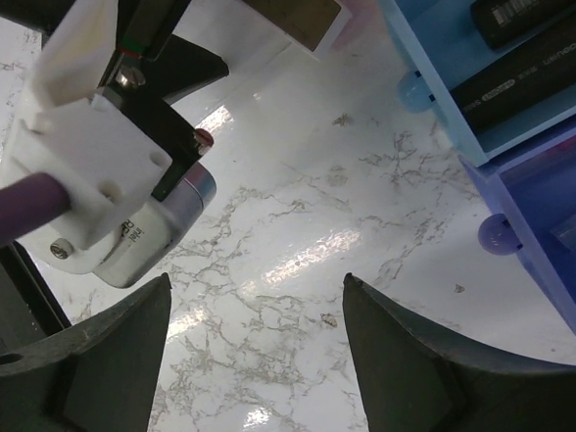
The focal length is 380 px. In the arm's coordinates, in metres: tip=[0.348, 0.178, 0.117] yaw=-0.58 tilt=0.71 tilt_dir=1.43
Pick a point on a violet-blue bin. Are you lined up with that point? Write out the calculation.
Violet-blue bin: pixel (536, 190)
Spot straight below the gripper: (313, 231)
Error right in the picture ≈ 0.116 m
Error up in the picture ≈ 0.032 m
Picture right, in the arm's axes = (cos(yaw), sin(yaw)) = (cos(-0.58), sin(-0.58)) = (0.836, -0.548)
Picture up, in the arm's axes = (-sin(yaw), cos(yaw)) = (0.548, 0.836)
Move = error right × picture right + error up × picture up = 0.116 × (0.836, -0.548) + 0.032 × (0.548, 0.836) = (0.115, -0.037) m
Target = tip + move = (0.348, 0.178) + (0.115, -0.037) = (0.463, 0.141) m
Distance to move = √(0.115² + (-0.037)²) = 0.121 m
Lined up (within 0.02 m)? 0.121 ≥ 0.02, so no
